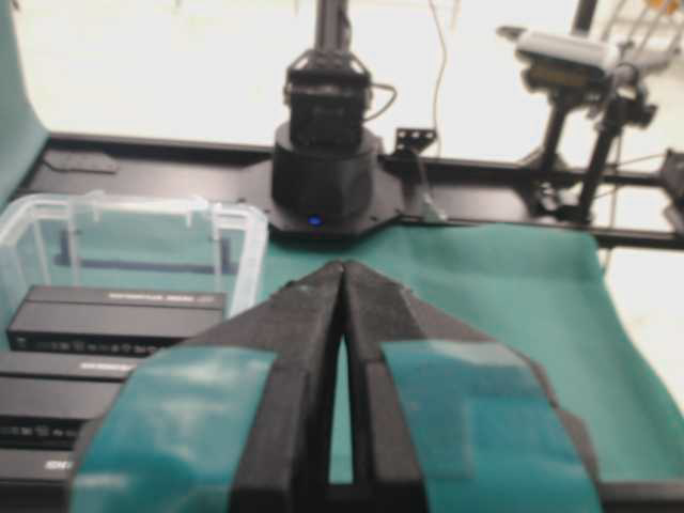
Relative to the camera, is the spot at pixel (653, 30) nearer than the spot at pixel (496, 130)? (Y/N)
N
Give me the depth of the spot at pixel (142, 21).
about 3.08 m
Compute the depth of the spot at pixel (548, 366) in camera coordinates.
about 0.65 m
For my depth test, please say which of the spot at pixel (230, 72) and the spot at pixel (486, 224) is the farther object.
the spot at pixel (230, 72)
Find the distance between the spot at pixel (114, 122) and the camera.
about 2.17 m
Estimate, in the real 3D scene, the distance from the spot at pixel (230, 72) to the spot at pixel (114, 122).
about 0.62 m
